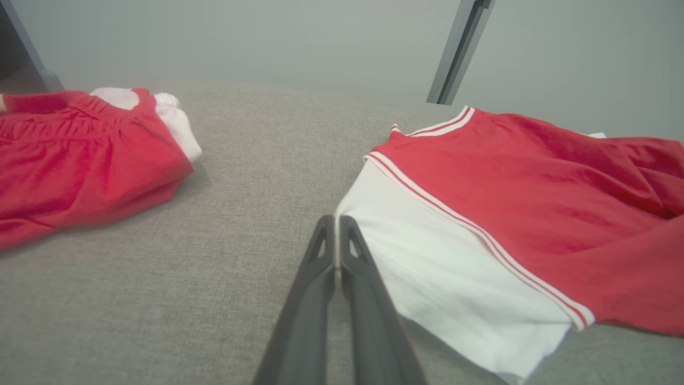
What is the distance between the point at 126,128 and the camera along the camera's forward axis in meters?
0.153

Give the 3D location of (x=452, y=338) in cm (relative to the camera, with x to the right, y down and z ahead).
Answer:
(5.6, 6.8, 12.9)

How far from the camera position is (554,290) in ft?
0.473

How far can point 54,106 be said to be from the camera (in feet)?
0.652

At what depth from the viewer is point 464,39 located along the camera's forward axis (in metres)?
0.568

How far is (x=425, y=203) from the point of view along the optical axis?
0.608 feet

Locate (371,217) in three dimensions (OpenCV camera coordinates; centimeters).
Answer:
(1.9, 0.9, 16.3)

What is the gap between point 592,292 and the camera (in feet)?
0.481

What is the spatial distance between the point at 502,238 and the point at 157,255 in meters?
0.210

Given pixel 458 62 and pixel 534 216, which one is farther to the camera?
pixel 458 62

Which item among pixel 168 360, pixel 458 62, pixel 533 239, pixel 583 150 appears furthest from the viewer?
pixel 458 62

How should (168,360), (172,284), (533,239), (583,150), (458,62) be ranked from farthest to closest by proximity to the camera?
(458,62) → (583,150) → (533,239) → (172,284) → (168,360)

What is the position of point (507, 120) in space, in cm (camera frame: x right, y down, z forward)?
(19.6, -9.9, 30.4)

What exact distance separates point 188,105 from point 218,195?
0.513 ft

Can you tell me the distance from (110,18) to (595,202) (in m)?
0.870

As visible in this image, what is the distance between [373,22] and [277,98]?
36.9cm

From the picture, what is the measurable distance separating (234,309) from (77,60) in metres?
0.836

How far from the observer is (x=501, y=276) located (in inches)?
5.83

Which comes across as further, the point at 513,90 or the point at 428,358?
the point at 513,90

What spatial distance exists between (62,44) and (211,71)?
35.0 centimetres

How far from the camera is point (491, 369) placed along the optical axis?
0.395ft

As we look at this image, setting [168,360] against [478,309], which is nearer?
[168,360]

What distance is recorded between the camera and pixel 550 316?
13.3cm
